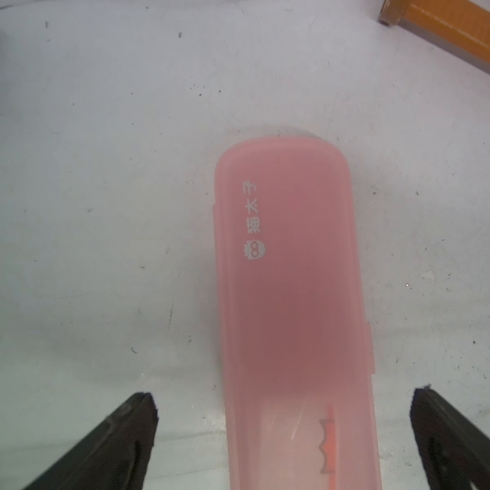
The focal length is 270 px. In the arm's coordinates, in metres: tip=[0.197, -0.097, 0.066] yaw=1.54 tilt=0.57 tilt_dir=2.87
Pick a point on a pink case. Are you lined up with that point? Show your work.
Pink case: pixel (295, 330)
Where the gripper would land: (260, 357)
Gap right in the image ≈ 0.019 m
Gap up in the image ≈ 0.013 m
Image right, in the arm's axes = (cos(yaw), sin(yaw)) = (cos(1.54), sin(1.54)) = (0.031, 1.000)
Image up, in the arm's axes = (-sin(yaw), cos(yaw)) = (-1.000, 0.031)
Move = gap right * image right + gap up * image up = 0.019 * (0.031, 1.000) + 0.013 * (-1.000, 0.031) = (-0.012, 0.019) m
Goal = tip + move = (0.197, -0.097) + (-0.012, 0.019) = (0.185, -0.078) m
Length of the move = sqrt((-0.012)^2 + 0.019^2) = 0.022 m
Lined up (within 0.02 m)? 0.022 >= 0.02, so no
